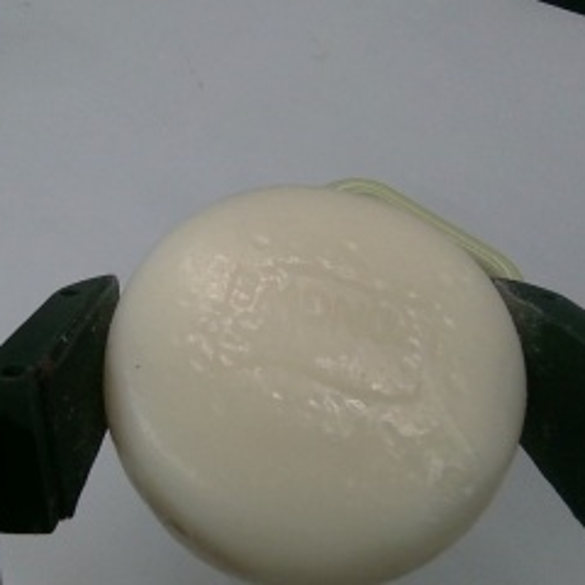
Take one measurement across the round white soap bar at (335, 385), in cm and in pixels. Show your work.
Real size ≈ 6.1 cm
Opposite edges: (108, 385), (522, 385)
Size in pixels = 522 − 108 = 414 px
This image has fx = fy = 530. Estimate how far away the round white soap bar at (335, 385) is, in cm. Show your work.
Depth = focal length × real size ÷ size in pixels = 530 × 6.1 ÷ 414 = 7.8 cm
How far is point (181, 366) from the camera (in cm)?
7.6
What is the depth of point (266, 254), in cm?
8.3
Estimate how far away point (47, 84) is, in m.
0.30
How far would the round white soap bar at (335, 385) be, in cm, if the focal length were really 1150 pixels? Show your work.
Depth = focal length × real size ÷ size in pixels = 1150 × 6.1 ÷ 414 = 16.9 cm
